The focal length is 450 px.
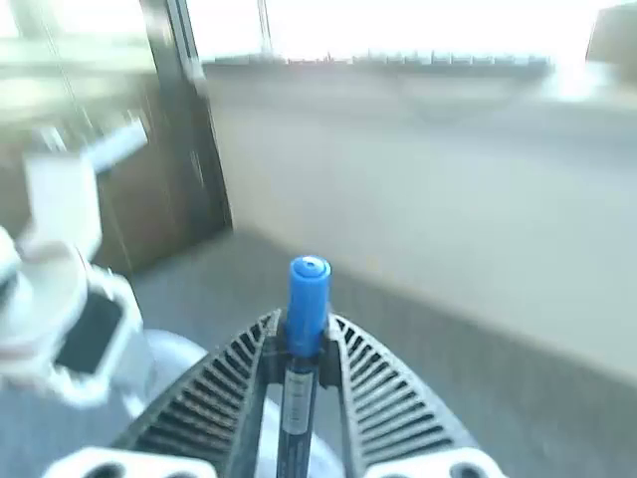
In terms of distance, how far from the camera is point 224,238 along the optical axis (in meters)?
0.775

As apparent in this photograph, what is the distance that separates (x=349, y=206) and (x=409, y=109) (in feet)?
0.587

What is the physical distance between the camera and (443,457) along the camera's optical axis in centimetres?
7.5

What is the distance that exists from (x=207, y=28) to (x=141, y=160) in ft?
0.819

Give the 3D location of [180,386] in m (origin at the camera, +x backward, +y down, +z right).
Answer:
(-0.095, 0.031, -0.032)

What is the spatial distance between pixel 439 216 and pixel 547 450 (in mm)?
265

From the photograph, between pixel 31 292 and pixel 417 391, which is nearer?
pixel 417 391

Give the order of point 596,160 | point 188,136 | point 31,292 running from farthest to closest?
point 188,136 > point 596,160 > point 31,292

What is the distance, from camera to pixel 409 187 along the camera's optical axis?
1.803ft

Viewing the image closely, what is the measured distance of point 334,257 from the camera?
692 millimetres

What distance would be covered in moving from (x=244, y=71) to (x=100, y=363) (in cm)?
52.1

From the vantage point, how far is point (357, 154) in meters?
0.582

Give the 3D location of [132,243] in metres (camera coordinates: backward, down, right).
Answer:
(-0.742, 0.007, -0.326)

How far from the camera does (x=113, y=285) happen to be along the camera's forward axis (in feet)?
0.608

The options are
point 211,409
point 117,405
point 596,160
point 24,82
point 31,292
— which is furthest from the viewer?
point 24,82

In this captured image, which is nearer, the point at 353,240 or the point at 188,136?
the point at 353,240

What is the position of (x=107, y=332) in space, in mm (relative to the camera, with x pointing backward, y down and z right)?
(-183, 38, -91)

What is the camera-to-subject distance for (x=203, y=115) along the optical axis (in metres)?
0.775

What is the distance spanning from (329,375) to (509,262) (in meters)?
0.431

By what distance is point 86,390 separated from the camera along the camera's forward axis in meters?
0.174

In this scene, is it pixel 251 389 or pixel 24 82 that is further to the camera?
pixel 24 82

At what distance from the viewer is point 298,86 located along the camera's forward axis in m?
0.566

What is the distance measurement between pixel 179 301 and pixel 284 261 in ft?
0.533
